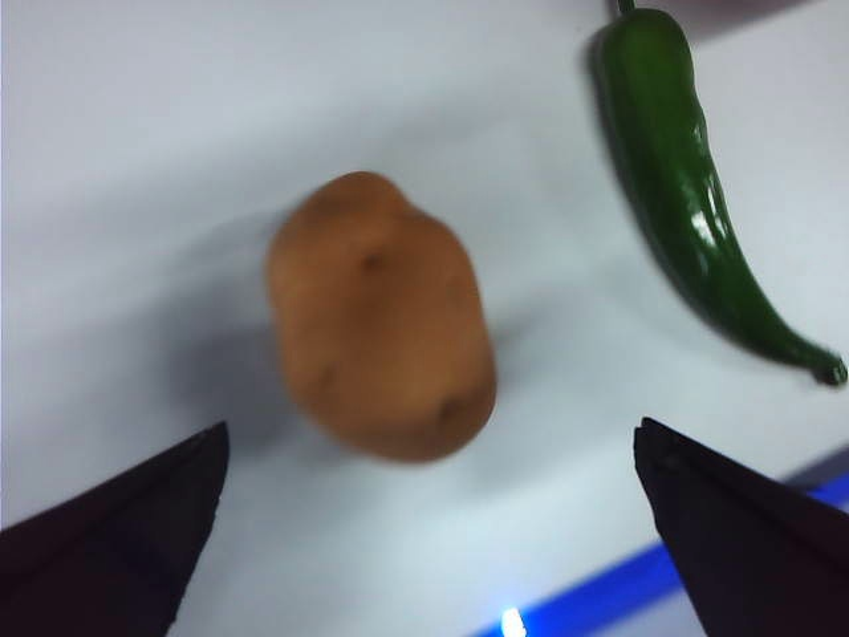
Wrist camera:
If the image were flipped left-to-right, on which side of the green chili pepper @ (644, 63) would the potato be, right or left? Right
Working up from the photo's lower edge, would the green chili pepper @ (644, 63) be met sooner than the potato? No
If the picture were gradually cropped from its left side, which of the green chili pepper @ (644, 63) or the potato would survive longer? The green chili pepper
To drag a selection box from the center of the potato to the center of the green chili pepper @ (644, 63) in top-origin pixel coordinates, would the y displacement be negative or positive? Negative
